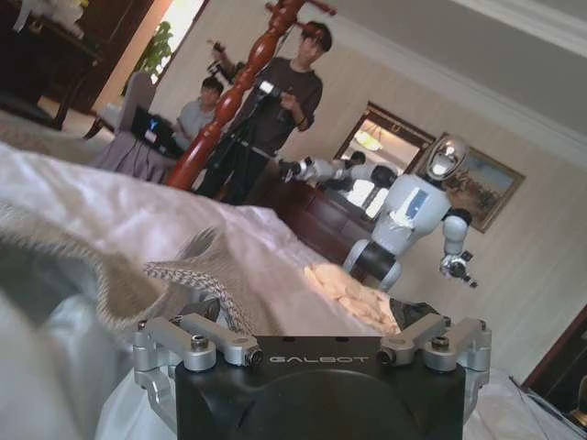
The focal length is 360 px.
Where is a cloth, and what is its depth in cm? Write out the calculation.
Position in the image: (368, 304)
Edges: (346, 308), (361, 284)
Span in the image = √((361 - 346)² + (308 - 284)²) = 28 px
Real span ≈ 9.0 cm
Distance from the camera = focal length × real span / span in the image = 360 × 9.0 / 28 = 115.7 cm
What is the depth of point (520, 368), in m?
3.047
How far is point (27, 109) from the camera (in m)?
3.031
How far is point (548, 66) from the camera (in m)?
2.511
